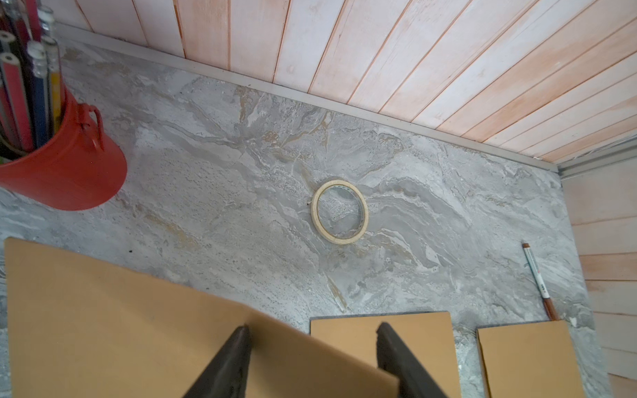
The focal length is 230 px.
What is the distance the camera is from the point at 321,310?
1.028 feet

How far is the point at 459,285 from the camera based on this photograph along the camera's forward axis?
0.399 meters

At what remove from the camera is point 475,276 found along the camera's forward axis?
0.415 metres

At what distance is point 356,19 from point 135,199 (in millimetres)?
347

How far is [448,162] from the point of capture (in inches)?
18.24

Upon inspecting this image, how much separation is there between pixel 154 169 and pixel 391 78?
1.231 ft

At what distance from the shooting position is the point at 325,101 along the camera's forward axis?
1.353ft

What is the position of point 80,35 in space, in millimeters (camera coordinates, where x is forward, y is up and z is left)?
(299, 200, 310)

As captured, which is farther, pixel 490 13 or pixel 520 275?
pixel 520 275

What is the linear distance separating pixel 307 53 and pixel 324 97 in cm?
8.9

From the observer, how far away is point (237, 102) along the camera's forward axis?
0.348m

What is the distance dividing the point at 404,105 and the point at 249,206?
1.097 feet

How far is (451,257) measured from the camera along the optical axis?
1.340ft

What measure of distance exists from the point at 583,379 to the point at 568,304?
12.4cm

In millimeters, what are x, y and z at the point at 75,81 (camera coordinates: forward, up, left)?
(282, 136, 301)

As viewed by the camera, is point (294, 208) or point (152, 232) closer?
point (152, 232)

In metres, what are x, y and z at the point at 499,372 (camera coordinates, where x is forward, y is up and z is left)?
(0.378, -0.262, -0.292)

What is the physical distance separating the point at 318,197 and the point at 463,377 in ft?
1.123

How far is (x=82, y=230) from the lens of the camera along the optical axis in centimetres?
24.9

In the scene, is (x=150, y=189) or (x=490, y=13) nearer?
(x=150, y=189)

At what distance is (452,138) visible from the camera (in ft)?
1.633

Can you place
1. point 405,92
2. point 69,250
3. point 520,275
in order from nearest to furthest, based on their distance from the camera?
point 69,250 → point 405,92 → point 520,275

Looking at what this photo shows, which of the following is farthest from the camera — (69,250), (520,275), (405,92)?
(520,275)
